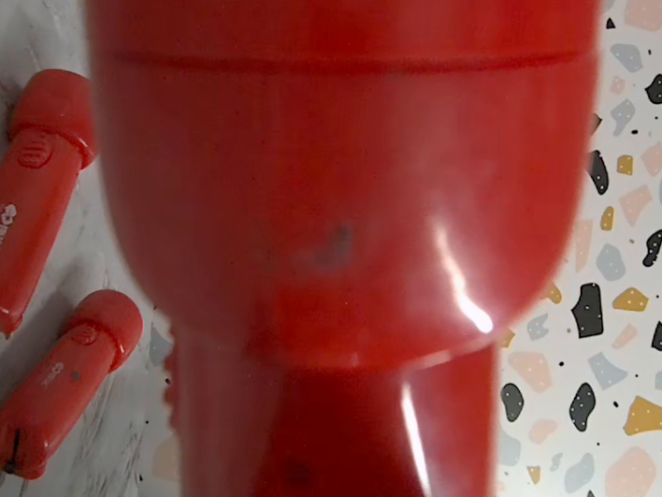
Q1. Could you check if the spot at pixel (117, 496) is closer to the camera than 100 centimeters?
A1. yes

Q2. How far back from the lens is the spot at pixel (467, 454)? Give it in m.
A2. 0.063 meters

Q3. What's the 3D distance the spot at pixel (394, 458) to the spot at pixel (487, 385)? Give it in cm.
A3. 1.2 centimeters

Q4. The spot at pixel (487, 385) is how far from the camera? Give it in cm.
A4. 6.4 centimeters

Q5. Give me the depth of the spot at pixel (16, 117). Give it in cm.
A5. 30.6 centimeters

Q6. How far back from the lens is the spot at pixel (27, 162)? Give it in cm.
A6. 29.5 centimeters

